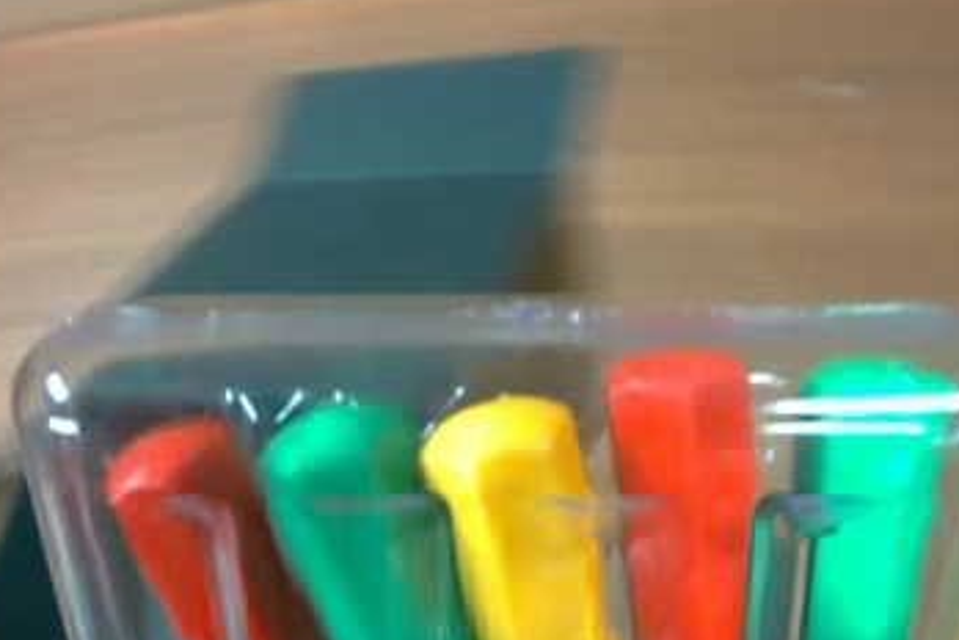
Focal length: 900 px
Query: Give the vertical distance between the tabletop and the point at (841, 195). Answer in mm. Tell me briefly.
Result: It's 0 millimetres up.
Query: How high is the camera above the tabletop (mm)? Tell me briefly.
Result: It's 348 millimetres up.
